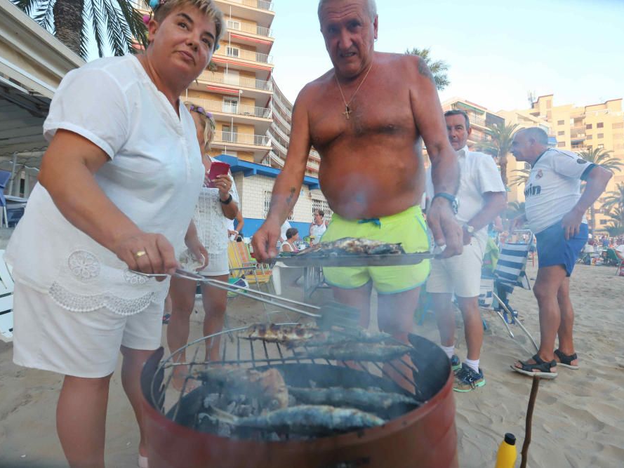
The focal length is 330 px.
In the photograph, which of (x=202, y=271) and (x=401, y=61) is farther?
(x=202, y=271)

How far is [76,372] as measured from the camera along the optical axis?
47.9 inches

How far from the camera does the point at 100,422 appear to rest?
1296mm

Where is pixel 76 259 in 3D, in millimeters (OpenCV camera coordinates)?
(-865, 92, 1172)

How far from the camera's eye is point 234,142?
107 ft

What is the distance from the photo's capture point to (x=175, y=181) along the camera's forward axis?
4.35ft

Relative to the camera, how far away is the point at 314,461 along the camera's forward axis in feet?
2.58

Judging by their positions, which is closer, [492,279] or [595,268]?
[492,279]

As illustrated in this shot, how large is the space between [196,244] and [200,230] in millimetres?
669

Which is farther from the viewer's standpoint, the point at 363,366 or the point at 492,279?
the point at 492,279

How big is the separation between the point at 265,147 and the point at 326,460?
3406cm

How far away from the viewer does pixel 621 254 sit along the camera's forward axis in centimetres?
1337

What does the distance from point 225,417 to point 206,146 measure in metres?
2.47

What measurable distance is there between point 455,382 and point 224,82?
116 feet

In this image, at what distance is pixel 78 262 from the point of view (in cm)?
117

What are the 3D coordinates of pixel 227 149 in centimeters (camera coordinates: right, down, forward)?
(-854, -853, 3246)

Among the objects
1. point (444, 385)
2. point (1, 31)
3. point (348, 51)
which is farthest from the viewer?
point (1, 31)

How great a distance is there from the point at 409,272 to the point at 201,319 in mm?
3819

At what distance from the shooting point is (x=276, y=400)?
1163 mm

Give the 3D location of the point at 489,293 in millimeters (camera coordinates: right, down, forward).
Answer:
(2175, 730, 4071)

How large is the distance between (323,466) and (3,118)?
8.45m

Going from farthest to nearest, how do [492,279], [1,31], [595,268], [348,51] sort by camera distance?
[595,268], [1,31], [492,279], [348,51]

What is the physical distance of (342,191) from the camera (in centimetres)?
209
